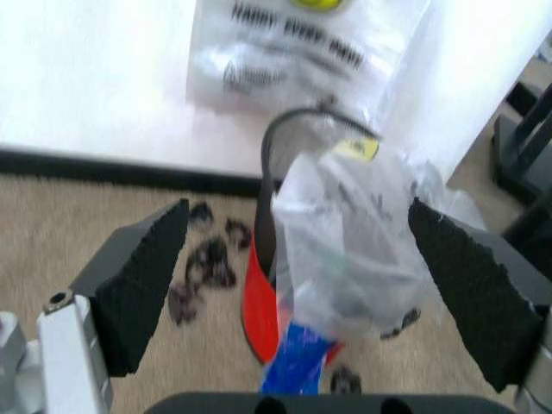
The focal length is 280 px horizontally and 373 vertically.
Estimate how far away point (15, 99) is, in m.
0.450
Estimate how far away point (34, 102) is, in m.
0.458
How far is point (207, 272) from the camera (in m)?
0.519
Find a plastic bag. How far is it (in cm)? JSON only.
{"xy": [279, 55], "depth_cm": 43.1}
